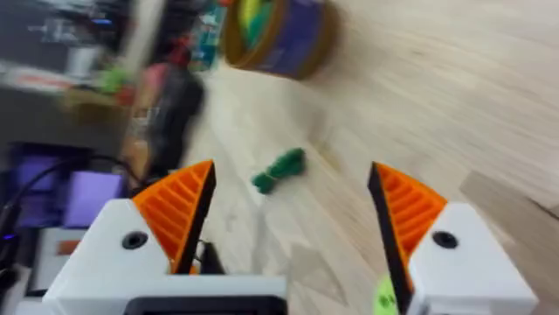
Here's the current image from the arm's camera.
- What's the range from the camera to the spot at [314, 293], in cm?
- About 36.8cm
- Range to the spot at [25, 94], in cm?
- About 344.4cm
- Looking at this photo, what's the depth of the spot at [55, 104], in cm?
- About 342.5cm
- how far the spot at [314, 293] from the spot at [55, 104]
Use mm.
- About 3998mm
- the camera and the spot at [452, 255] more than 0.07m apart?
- Yes
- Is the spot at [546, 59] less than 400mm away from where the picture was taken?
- Yes
